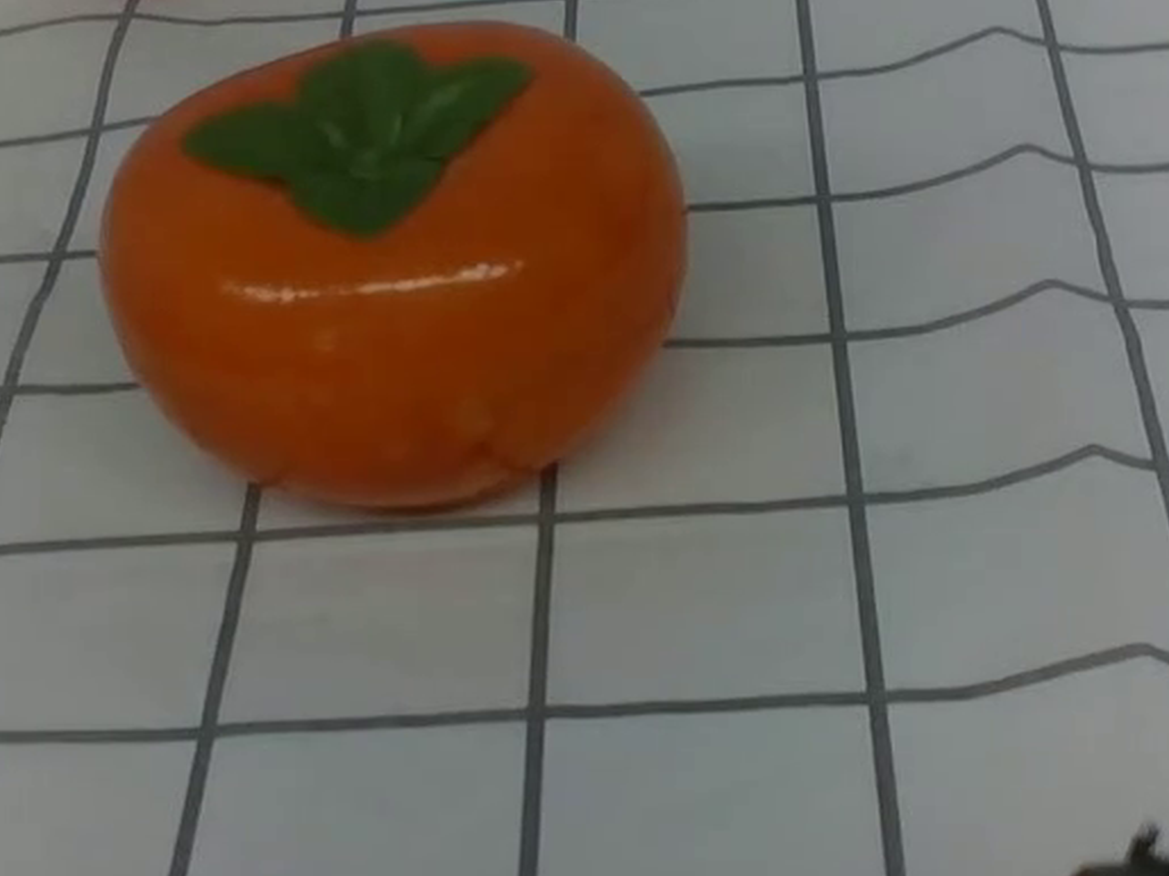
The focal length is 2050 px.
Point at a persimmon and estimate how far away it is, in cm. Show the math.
Pixel: (396, 209)
Edge pixels: (126, 357), (682, 186)
Apparent size = √((682 - 126)² + (357 - 186)²) = 582 px
True size ≈ 8.5 cm
Depth = focal length · true size / apparent size = 2050 · 8.5 / 582 = 29.9 cm
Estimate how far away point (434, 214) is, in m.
0.28
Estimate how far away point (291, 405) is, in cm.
28.9
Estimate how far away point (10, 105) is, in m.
0.43
